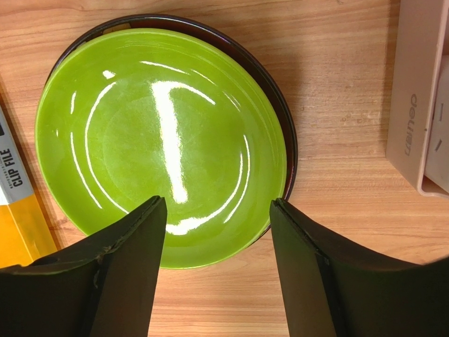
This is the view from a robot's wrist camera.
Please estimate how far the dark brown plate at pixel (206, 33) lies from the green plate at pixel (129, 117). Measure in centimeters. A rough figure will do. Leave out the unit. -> 7
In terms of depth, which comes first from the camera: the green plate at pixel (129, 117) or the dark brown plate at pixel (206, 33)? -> dark brown plate
